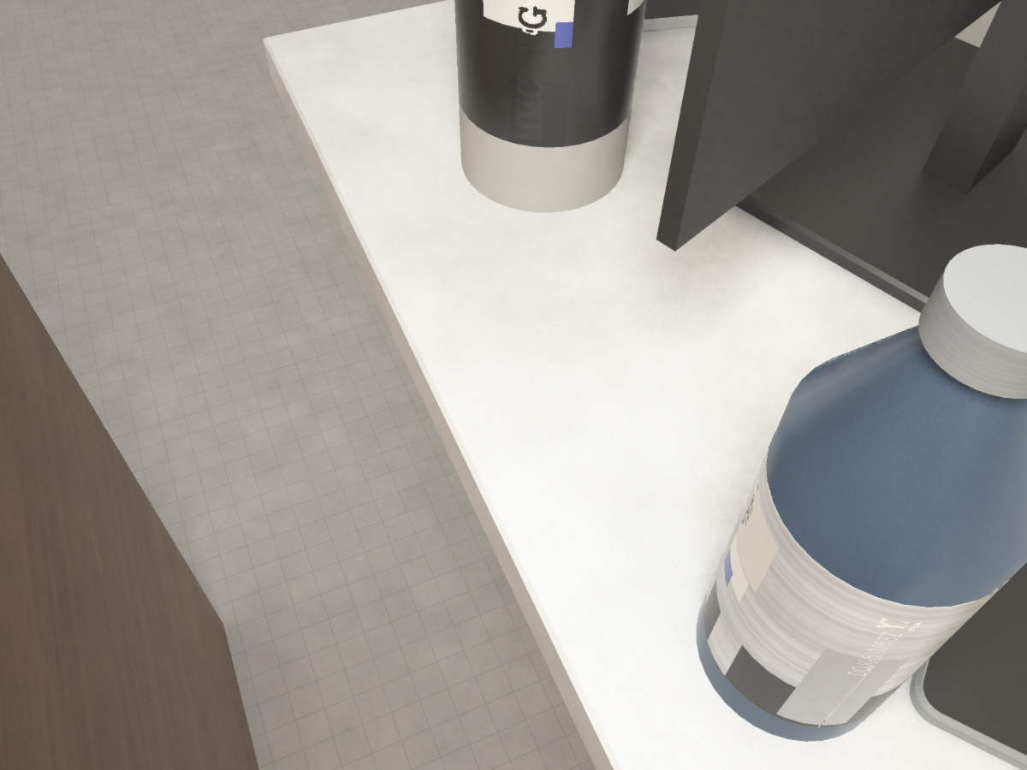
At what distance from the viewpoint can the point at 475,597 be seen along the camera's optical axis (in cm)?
110.3

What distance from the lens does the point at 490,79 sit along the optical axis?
39.8cm

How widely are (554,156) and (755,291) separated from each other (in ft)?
0.378

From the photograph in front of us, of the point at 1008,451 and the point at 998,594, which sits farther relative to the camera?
the point at 998,594

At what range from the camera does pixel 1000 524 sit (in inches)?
7.39

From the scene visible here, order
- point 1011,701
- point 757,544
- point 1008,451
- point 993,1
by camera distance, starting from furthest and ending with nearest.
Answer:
point 993,1 > point 1011,701 > point 757,544 > point 1008,451

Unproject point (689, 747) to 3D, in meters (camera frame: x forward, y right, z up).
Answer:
(0.285, 0.057, -0.118)

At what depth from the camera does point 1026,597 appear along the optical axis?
1.019ft

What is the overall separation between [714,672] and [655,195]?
0.838 feet

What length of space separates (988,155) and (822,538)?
0.314 metres

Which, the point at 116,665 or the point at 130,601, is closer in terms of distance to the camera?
the point at 116,665

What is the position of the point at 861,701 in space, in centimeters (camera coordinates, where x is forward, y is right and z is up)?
(25.7, 10.2, -9.3)

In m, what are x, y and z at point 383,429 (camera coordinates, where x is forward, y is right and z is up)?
(1.261, -0.187, -0.065)

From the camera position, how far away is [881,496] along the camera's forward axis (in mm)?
192

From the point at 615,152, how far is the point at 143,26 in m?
1.843

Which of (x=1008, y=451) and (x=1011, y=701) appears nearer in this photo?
(x=1008, y=451)

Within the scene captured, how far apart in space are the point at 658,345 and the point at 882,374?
7.93 inches

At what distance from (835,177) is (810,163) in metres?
0.016

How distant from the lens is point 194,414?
4.179 ft

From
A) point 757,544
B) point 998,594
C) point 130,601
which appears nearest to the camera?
point 757,544

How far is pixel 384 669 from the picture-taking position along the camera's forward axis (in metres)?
1.044

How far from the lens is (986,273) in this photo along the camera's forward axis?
6.87 inches

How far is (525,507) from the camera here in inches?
13.38
